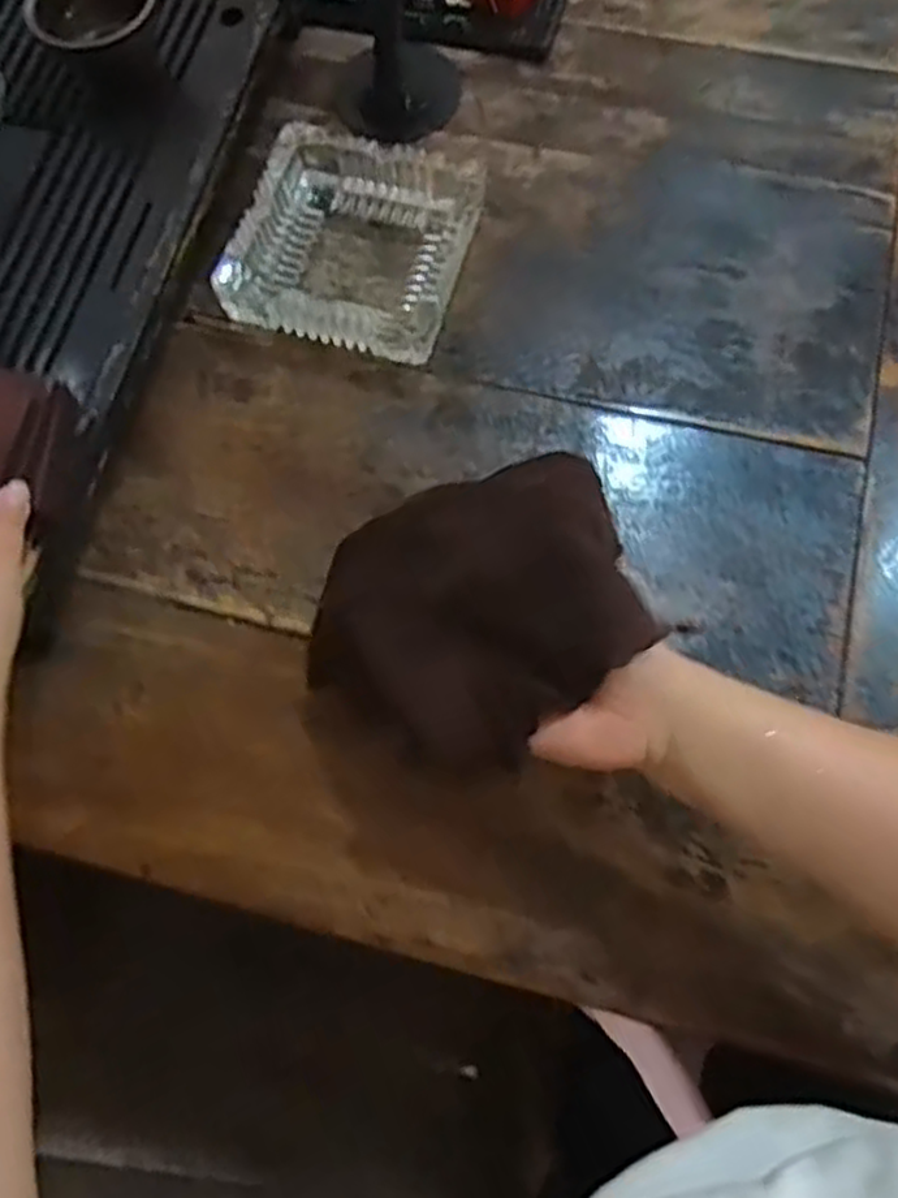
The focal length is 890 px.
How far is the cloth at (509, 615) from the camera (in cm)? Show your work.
Edge pixels: (307, 686), (620, 544)
Real size ≈ 17.0 cm
Size in pixels = sqrt((620 - 307)^2 + (686 - 544)^2) = 344 px
Distance = focal length * real size / size in pixels = 890 * 17.0 / 344 = 44.0 cm
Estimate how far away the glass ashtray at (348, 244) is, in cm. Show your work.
Edge pixels: (239, 222), (459, 277)
Real size ≈ 15.7 cm
Size in pixels = sqrt((459 - 239)^2 + (277 - 222)^2) = 227 px
Distance = focal length * real size / size in pixels = 890 * 15.7 / 227 = 61.6 cm
